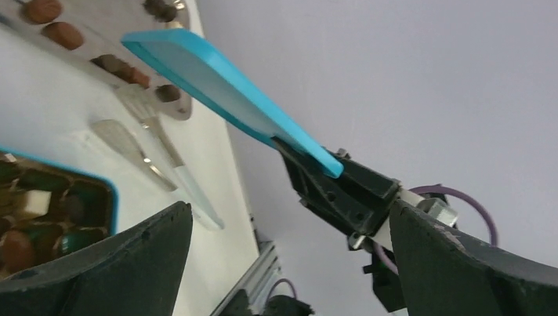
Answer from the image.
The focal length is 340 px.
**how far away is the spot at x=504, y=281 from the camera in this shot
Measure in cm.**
roughly 6.4 cm

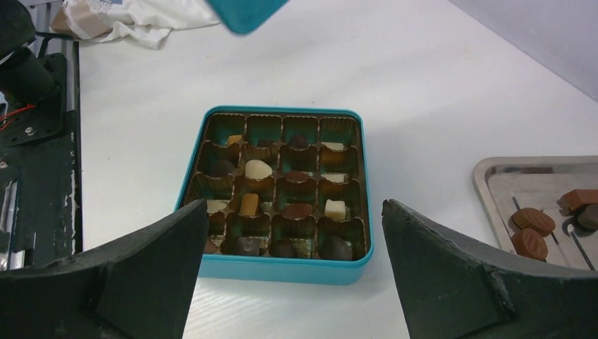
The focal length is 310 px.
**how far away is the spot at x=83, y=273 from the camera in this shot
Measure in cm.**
roughly 6.3 cm

